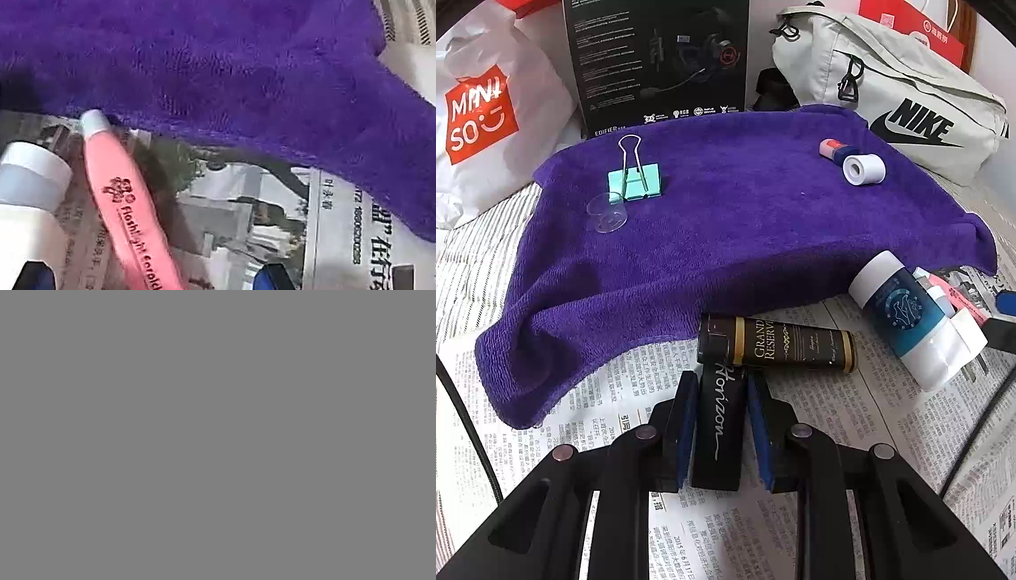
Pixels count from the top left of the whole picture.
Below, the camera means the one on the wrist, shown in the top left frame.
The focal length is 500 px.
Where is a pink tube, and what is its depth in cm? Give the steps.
Position in the image: (140, 238)
Opposite edges: (113, 249), (162, 228)
Span in pixels = √((162 - 113)² + (249 - 228)²) = 53 px
True span ≈ 1.5 cm
Distance = focal length · true span / span in pixels = 500 · 1.5 / 53 = 14.2 cm
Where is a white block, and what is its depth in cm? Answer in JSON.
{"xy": [7, 250], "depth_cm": 12.7}
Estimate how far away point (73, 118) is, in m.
0.176
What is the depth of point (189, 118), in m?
0.156
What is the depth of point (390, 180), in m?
0.137
